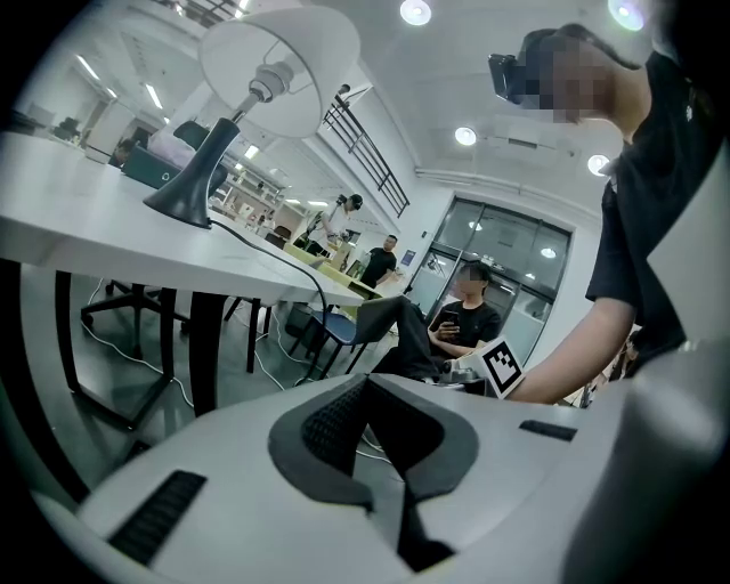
The camera is separated from the spot at pixel (426, 256) by four hundred seventy-two centimetres.
Depth-wise, of the spot at pixel (390, 201) and the spot at pixel (380, 171), the nearer is the spot at pixel (380, 171).
Along the depth axis, the spot at pixel (346, 175) lies beyond the spot at pixel (366, 293) by one hundred fifty-seven centimetres.
The actual distance between the spot at pixel (380, 171) and the spot at pixel (238, 337) is close to four hundred fifty-one centimetres.
